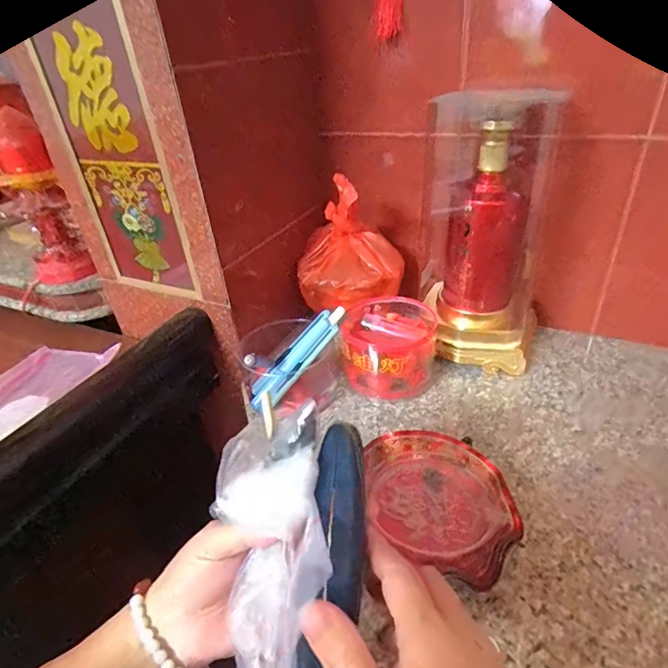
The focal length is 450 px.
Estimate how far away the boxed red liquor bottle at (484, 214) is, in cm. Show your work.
Endpoints: (501, 88), (461, 364)
True span ≈ 33.8 cm
Apparent span = sqrt((501 - 461)^2 + (364 - 88)^2) = 279 px
Depth = focal length * true span / apparent span = 450 * 33.8 / 279 = 54.5 cm
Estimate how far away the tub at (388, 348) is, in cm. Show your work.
Endpoints: (390, 296), (390, 400)
True span ≈ 12.9 cm
Apparent span = 400 - 296 = 104 px
Depth = focal length * true span / apparent span = 450 * 12.9 / 104 = 55.8 cm
